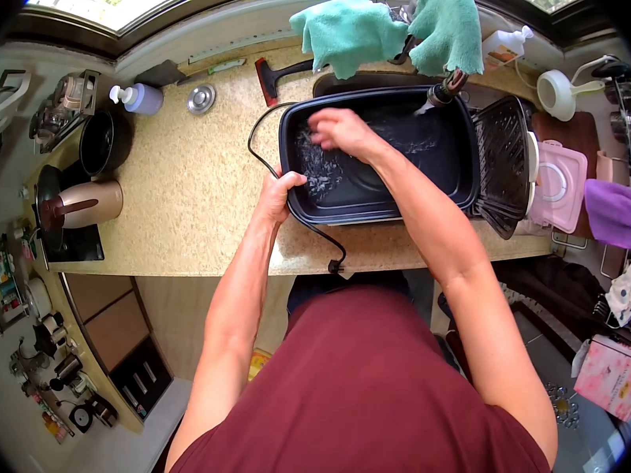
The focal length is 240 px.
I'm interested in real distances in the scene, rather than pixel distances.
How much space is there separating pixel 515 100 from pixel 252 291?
561 millimetres

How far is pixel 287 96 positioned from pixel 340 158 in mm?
214

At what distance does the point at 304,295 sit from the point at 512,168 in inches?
23.14

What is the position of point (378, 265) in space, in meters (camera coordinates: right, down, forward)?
(0.155, 0.070, 0.585)

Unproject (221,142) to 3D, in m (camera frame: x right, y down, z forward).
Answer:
(-0.233, -0.236, 0.543)

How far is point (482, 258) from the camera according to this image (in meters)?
0.261

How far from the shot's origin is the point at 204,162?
55.7 cm

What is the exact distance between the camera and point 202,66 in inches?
18.74

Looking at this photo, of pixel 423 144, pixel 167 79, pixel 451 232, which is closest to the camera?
pixel 451 232

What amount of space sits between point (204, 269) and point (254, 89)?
19.61 inches

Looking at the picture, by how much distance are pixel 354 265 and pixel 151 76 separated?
74.4 cm

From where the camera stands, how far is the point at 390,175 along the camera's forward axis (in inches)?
13.43

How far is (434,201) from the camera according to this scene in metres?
0.299

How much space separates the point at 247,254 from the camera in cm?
40.1

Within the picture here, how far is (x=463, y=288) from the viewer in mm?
259

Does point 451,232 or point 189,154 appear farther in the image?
point 189,154

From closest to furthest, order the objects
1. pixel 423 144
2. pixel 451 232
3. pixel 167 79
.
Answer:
pixel 451 232, pixel 423 144, pixel 167 79

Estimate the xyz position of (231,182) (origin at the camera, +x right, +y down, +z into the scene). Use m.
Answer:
(-0.205, -0.135, 0.566)

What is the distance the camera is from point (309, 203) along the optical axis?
0.484 meters

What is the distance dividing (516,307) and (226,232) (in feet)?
6.946

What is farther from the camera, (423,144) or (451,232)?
(423,144)

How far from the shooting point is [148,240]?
62.5cm
